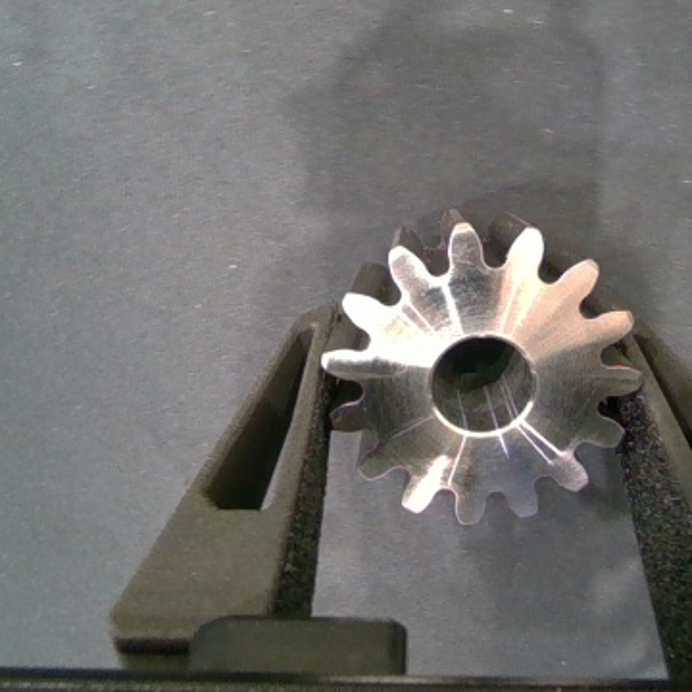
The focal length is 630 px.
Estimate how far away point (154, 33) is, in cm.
11.9
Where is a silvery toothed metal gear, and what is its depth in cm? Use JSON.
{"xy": [481, 373], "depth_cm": 11.5}
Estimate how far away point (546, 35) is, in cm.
11.7
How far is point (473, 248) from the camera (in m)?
0.095
